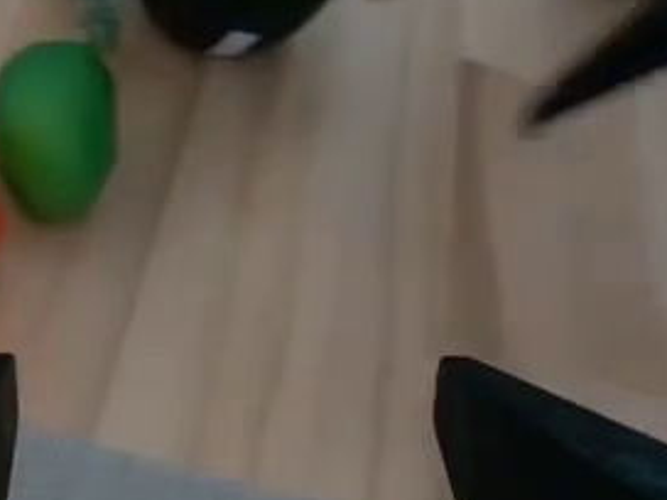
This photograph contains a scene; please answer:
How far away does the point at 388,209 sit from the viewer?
1.098 ft

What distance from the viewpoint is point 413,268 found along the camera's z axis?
32.3cm

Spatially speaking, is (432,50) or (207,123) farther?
(432,50)

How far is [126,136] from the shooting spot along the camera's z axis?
31.0 centimetres

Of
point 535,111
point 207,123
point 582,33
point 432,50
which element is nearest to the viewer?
point 535,111

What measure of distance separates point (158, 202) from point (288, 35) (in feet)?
0.317

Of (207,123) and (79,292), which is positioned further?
(207,123)

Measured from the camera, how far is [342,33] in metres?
0.379

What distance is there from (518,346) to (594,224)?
78mm

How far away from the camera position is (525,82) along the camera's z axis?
40.1cm

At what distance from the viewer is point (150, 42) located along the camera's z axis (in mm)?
340

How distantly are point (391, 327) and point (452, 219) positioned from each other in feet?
0.202

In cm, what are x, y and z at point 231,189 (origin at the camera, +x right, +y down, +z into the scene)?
(-4.1, -2.4, 31.4)

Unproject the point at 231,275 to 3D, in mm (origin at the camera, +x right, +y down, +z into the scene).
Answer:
(-38, 10, 294)

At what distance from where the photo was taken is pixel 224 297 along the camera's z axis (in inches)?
11.36

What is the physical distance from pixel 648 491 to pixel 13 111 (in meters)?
0.233

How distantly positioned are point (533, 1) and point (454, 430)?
370 mm

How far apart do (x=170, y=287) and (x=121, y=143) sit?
6.6cm

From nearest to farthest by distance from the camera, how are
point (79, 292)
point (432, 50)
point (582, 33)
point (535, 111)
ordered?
point (535, 111), point (79, 292), point (432, 50), point (582, 33)

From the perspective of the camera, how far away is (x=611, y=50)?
0.224m

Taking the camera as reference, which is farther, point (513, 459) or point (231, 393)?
point (231, 393)

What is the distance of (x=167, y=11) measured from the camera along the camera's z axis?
32.1 cm

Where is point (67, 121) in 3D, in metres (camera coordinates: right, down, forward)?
(-0.089, -0.044, 0.257)
